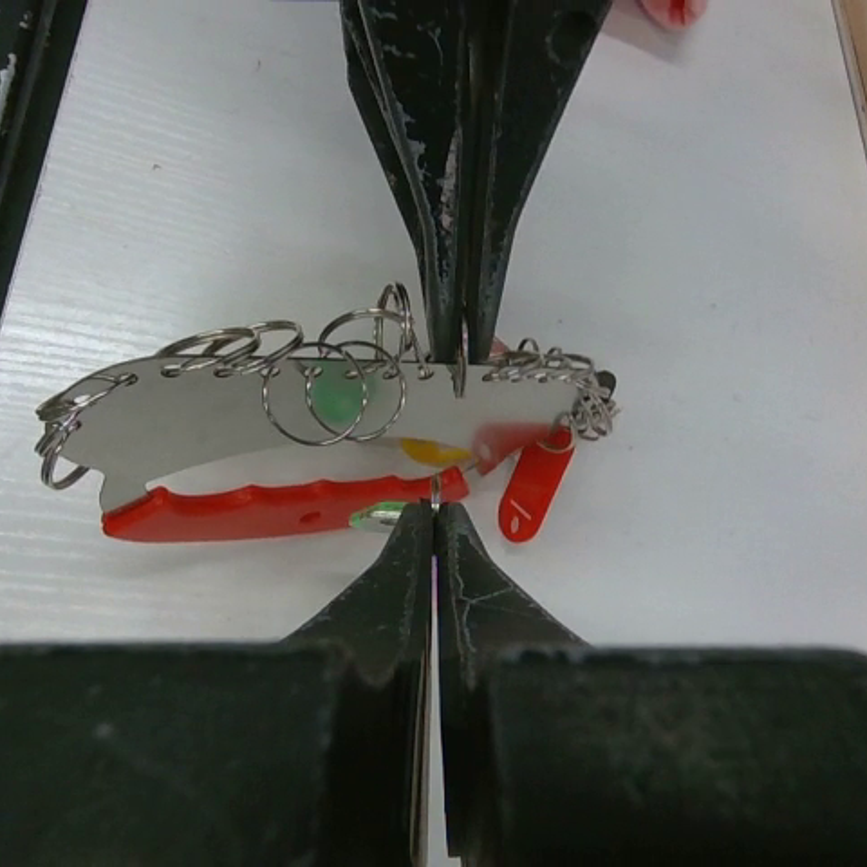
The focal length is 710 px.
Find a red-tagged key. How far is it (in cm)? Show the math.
Location: (537, 477)
Edges: (514, 473), (555, 492)
Size in the image = sqrt((555 - 514)^2 + (492 - 473)^2) = 45 px
Physical size ≈ 1.5 cm
Depth = focal length * physical size / size in the image = 710 * 1.5 / 45 = 23.7 cm
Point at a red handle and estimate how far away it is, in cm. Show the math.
Location: (248, 513)
Edges: (103, 518), (373, 505)
Size in the image = sqrt((373 - 103)^2 + (518 - 505)^2) = 270 px
Physical size ≈ 7.4 cm
Depth = focal length * physical size / size in the image = 710 * 7.4 / 270 = 19.5 cm
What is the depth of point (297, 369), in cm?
14.4
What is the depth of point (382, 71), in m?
0.120
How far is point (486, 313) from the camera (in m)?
0.160
